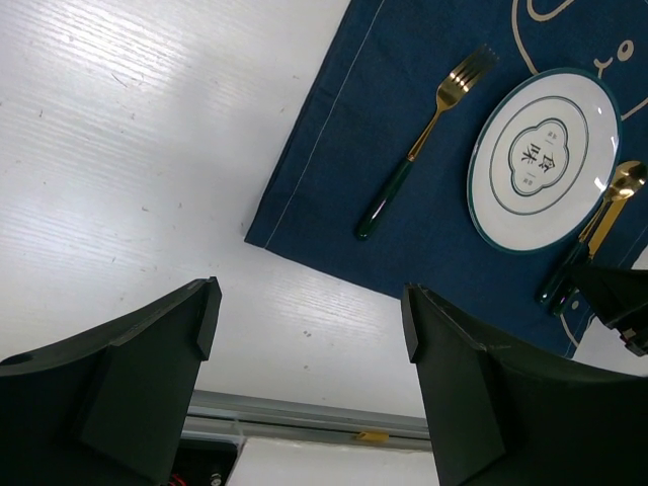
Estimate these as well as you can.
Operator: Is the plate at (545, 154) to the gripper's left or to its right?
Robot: Right
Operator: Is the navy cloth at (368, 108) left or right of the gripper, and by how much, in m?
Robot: 0.040 meters to the right
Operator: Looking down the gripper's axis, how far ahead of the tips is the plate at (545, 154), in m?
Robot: 0.241 meters
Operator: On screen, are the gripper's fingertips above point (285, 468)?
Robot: Yes
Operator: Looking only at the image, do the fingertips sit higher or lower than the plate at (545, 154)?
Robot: Lower
